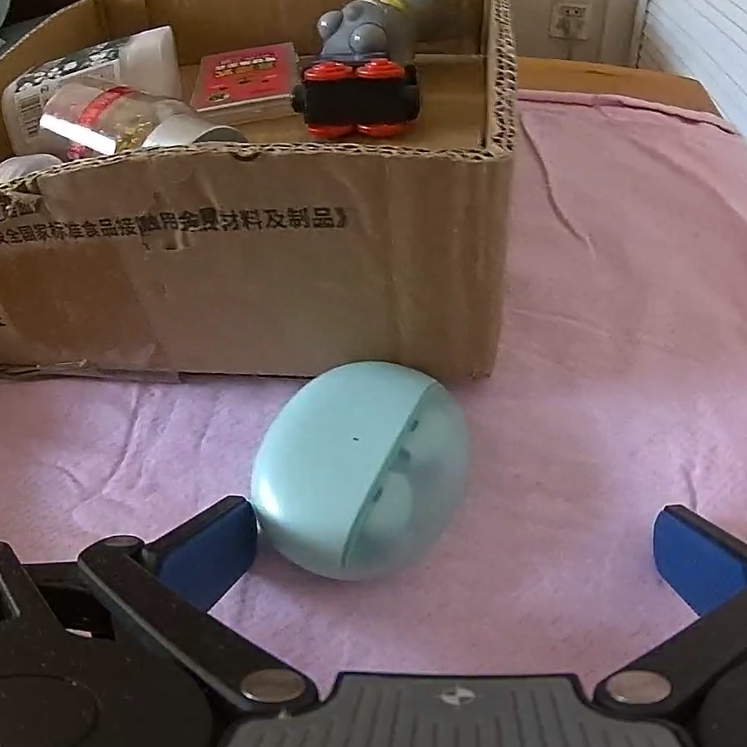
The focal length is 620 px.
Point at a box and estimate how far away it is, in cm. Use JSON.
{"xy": [213, 267], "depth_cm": 14.5}
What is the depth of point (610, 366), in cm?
19.0
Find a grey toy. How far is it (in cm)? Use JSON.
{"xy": [379, 18], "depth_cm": 26.3}
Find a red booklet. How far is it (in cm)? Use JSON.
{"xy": [246, 81], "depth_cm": 27.8}
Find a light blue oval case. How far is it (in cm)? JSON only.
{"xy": [362, 467], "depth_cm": 12.7}
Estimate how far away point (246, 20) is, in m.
0.312
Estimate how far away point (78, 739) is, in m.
0.042
